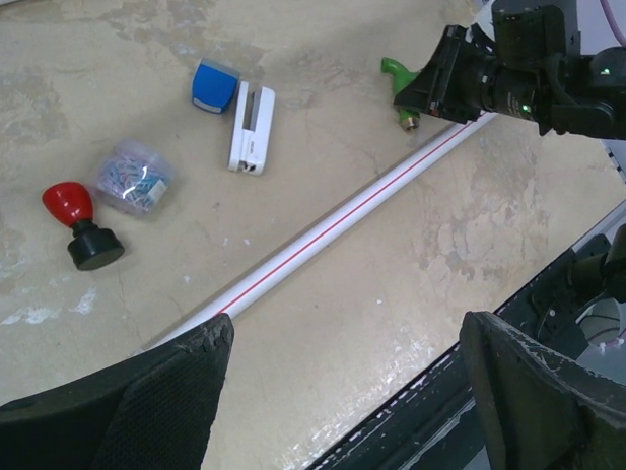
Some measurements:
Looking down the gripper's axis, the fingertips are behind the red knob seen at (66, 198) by 20.7 cm.
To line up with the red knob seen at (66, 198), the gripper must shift left.
